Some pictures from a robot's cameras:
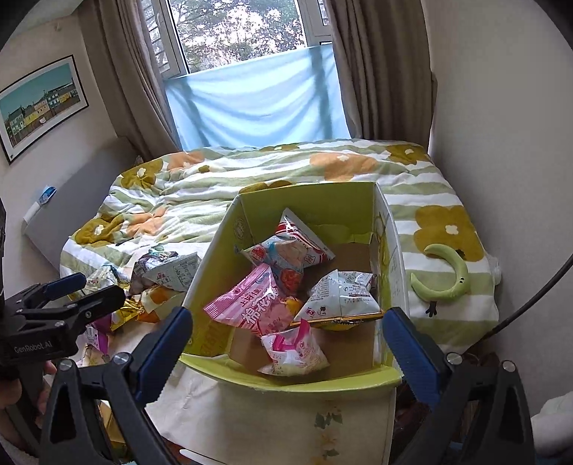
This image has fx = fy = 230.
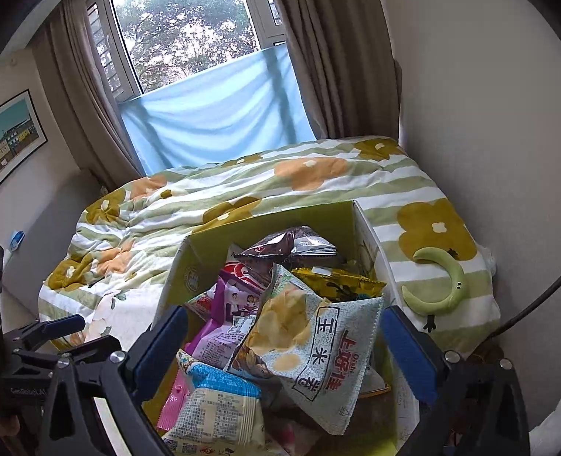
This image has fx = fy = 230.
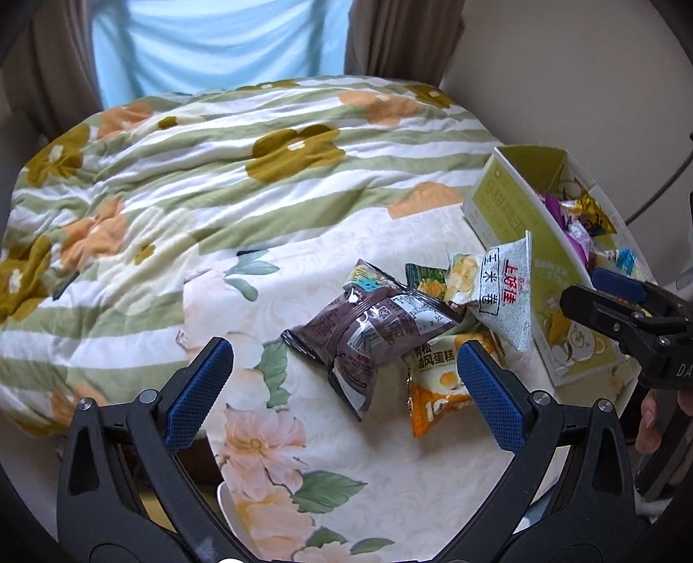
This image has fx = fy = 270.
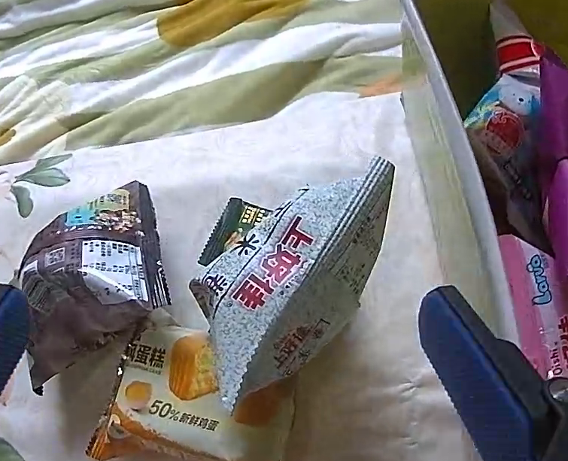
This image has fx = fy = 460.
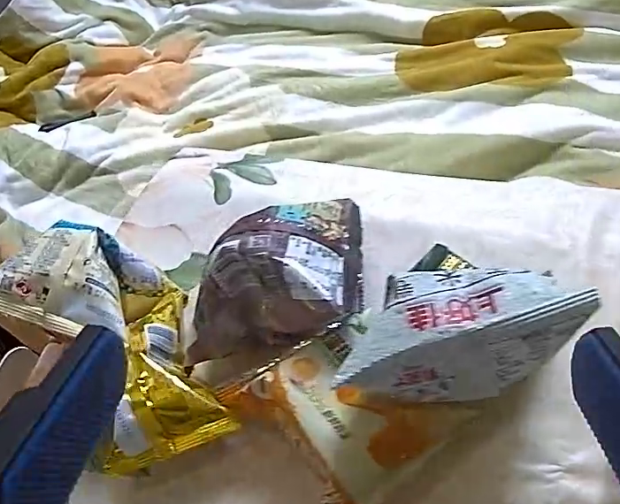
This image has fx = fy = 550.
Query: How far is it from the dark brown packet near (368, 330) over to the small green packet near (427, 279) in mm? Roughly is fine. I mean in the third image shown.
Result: approximately 151 mm
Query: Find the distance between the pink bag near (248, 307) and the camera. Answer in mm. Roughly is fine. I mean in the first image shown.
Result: approximately 281 mm
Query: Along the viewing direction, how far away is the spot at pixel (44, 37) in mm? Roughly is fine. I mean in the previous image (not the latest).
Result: approximately 720 mm
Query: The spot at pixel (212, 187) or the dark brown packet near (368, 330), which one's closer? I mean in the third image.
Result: the dark brown packet near (368, 330)
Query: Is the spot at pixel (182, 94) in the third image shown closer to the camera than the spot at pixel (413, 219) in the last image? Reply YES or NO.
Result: NO
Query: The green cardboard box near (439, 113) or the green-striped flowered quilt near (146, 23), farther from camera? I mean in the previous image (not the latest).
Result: the green-striped flowered quilt
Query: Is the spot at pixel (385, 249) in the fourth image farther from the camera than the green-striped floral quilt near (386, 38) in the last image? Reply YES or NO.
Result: NO
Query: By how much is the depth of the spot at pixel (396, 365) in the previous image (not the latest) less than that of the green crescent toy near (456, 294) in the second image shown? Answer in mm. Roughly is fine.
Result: 128 mm
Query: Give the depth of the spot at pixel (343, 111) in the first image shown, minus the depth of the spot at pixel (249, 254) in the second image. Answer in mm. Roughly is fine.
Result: 1077 mm
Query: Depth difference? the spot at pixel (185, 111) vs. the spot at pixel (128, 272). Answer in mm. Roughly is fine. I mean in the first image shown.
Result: approximately 941 mm
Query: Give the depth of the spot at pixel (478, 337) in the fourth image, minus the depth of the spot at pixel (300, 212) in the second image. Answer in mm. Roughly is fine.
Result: -210 mm
